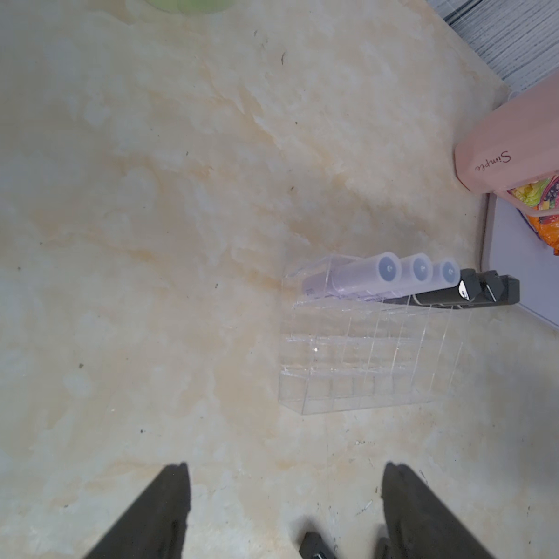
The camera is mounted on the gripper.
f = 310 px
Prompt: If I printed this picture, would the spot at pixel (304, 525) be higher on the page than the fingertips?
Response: No.

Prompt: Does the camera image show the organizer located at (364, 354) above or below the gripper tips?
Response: Above.

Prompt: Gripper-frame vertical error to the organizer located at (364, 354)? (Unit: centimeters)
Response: 8.0 centimeters down.

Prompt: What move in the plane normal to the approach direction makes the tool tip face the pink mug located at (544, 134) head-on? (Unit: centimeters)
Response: 23.0 centimeters to the right; 8.3 centimeters up.

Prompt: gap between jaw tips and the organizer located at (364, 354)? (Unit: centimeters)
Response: 19.8 centimeters.

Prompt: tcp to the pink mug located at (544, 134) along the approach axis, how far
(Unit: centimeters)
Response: 23.7 centimeters.

